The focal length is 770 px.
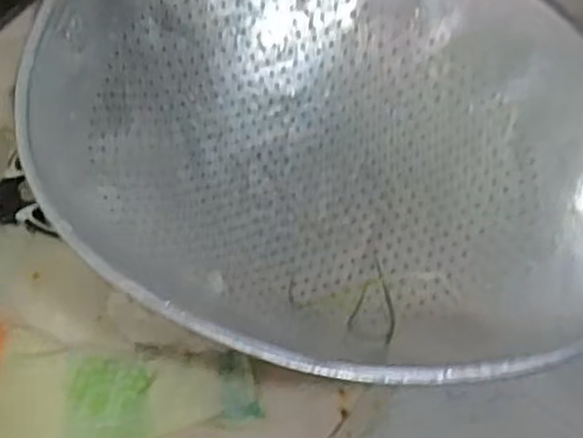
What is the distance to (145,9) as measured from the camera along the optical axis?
582 millimetres

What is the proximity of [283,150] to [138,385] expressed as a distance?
0.695 feet

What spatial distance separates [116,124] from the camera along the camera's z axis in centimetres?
54.7

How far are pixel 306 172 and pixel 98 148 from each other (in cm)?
16.5

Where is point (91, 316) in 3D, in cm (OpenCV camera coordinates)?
(-15.8, 7.7, 58.7)

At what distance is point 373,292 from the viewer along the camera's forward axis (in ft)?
1.792

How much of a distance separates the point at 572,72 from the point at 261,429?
13.12 inches

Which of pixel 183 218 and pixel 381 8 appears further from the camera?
pixel 381 8

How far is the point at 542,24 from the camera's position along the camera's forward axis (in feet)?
2.036

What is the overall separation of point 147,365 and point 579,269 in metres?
0.295

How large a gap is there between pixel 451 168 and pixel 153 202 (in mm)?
224

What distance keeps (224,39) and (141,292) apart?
0.834ft

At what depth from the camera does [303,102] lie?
630mm

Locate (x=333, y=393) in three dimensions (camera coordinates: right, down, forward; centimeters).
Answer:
(3.1, 13.5, 59.8)

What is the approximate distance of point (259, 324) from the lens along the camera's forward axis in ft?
1.641

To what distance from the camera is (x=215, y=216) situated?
56.5 centimetres

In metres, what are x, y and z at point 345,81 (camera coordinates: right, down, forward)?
(0.036, -0.103, 0.637)

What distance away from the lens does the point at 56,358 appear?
542 mm

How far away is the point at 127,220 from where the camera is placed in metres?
0.513
